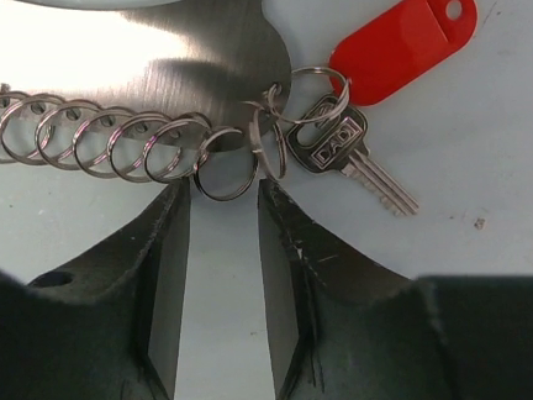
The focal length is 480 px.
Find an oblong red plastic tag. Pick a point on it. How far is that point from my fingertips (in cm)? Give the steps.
Where the fingertips would meet: pixel (222, 188), depth ≈ 14.9 cm
Oblong red plastic tag: pixel (425, 29), depth ≈ 14.2 cm
Forward = object depth - fingertip depth = 14.2 - 14.9 = -0.7 cm
Right of the fingertips ≈ 6.0 cm
Down from the fingertips ≈ -4.8 cm
Total distance = √(forward² + right² + down²) = √((-0.7)² + 6.0² + (-4.8)²) = 7.7 cm
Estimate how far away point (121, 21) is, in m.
0.14
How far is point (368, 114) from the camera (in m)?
0.15
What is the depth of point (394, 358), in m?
0.04
